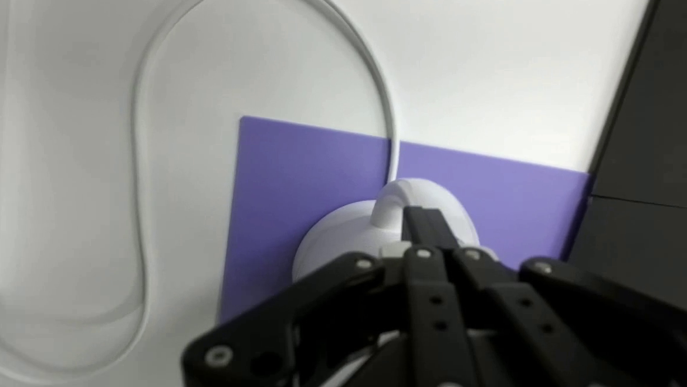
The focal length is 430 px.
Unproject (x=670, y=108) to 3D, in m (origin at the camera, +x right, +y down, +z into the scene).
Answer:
(0.263, -0.069, 0.344)

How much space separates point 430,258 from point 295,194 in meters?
0.232

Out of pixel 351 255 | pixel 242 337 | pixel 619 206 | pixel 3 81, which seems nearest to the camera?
pixel 242 337

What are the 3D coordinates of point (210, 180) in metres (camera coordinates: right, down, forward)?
(-0.104, -0.010, 0.339)

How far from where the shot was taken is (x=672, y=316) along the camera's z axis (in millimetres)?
101

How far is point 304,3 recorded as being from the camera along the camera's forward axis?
0.988 feet

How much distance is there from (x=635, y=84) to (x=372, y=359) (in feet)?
1.164

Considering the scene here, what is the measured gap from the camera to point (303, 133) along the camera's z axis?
0.332 m

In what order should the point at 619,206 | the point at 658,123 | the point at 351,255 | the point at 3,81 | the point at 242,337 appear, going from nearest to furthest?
the point at 242,337
the point at 351,255
the point at 3,81
the point at 658,123
the point at 619,206

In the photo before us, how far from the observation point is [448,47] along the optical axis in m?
0.319

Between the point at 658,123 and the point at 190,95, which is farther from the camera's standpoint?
the point at 658,123

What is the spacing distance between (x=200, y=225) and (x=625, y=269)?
1.242 ft

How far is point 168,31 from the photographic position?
0.984 ft

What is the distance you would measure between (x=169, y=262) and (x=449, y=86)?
0.876ft

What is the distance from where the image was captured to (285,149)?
335 mm

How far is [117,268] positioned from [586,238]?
40.3 centimetres

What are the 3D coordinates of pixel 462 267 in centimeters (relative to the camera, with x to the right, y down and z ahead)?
(3.4, 2.1, 12.2)

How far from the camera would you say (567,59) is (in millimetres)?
329

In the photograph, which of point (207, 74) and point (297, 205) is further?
point (297, 205)

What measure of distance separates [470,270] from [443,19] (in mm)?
246

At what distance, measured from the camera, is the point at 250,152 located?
33.3cm

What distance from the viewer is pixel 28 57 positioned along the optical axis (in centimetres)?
29.9

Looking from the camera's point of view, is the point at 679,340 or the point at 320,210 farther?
the point at 320,210
